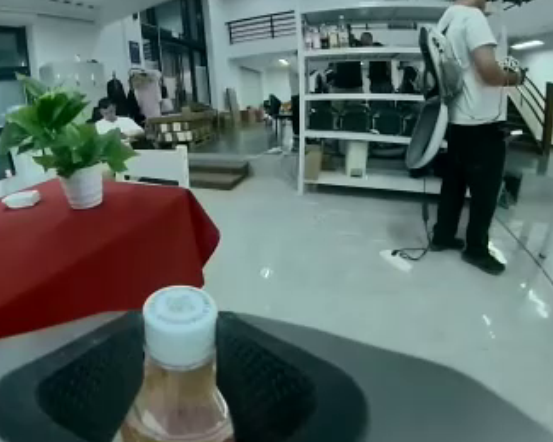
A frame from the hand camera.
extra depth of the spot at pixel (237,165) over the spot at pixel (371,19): 3.2 feet
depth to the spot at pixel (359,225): 7.1 feet
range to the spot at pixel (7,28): 5.2 feet
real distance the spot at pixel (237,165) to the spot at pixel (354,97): 5.3 feet
